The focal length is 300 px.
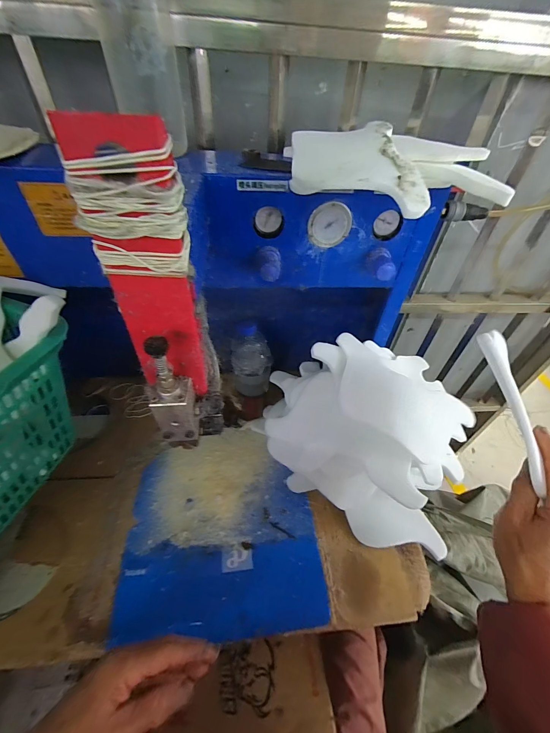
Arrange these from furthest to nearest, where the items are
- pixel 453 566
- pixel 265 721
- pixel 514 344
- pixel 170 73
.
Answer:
pixel 514 344 → pixel 453 566 → pixel 265 721 → pixel 170 73

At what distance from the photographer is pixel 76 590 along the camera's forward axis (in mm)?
433

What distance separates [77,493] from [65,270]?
1.225ft

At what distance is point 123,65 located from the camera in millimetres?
318

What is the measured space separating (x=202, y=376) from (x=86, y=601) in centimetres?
38.5

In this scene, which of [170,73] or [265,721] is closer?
[170,73]

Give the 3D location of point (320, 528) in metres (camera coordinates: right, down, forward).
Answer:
(0.075, 0.269, 0.503)

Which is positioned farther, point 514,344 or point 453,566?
point 514,344

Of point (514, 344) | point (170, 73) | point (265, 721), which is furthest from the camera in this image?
point (514, 344)

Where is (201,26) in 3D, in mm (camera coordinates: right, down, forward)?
(-85, -395, 352)

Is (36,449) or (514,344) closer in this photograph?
(36,449)

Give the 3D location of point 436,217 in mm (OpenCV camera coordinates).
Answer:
(219, -203, 411)

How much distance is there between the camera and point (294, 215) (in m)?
0.391

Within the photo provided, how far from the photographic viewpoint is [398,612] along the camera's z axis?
1.432 ft

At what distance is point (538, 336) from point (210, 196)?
0.920 metres

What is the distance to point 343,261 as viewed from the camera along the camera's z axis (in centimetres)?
44.9

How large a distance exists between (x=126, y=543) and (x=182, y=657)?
237mm

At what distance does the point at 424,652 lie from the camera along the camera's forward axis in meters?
0.476

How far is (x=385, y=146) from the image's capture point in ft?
1.121

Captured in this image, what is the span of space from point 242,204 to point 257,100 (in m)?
0.269

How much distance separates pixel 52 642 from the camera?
39.9cm

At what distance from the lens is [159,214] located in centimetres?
19.9

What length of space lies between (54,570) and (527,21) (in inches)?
37.85
